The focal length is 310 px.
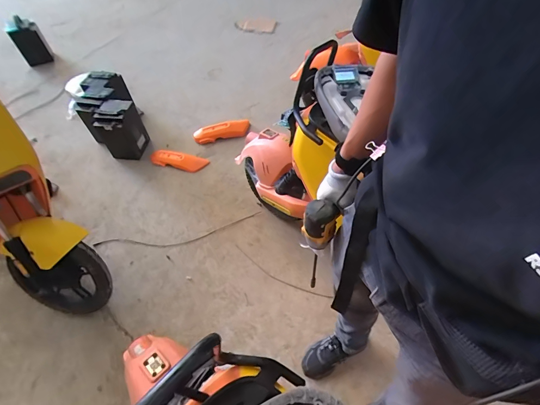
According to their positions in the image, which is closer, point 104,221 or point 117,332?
point 117,332

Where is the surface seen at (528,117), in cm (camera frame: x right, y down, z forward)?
(14.3, -4.7, 17.1)

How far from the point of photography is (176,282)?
1.354 m

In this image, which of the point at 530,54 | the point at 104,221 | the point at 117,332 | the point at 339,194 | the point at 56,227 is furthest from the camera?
the point at 104,221

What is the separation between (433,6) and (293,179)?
39.14 inches

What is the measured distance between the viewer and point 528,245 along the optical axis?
0.658 feet

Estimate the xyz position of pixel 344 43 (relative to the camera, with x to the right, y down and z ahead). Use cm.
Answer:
(36.2, -77.5, 150.8)

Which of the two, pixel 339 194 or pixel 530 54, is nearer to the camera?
pixel 530 54

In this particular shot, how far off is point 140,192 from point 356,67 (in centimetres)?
126.9

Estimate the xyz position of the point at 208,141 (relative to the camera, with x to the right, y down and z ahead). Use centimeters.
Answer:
(-37.9, -37.9, 191.6)

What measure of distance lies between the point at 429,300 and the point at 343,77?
2.705 feet

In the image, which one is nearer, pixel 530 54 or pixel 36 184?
pixel 530 54

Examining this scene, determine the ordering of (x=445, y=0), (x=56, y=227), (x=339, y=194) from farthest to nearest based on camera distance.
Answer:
(x=56, y=227) > (x=339, y=194) > (x=445, y=0)

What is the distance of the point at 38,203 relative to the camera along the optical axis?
3.771 feet

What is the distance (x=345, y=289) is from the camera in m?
0.599

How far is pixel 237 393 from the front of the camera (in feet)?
1.831

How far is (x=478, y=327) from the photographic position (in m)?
0.314

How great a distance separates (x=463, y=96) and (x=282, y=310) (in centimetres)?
116.5

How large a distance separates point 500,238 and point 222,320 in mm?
1152

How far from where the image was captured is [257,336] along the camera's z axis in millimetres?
1178

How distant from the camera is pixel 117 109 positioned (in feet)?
5.555

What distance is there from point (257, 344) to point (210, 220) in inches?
24.56

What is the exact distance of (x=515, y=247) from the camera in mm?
211
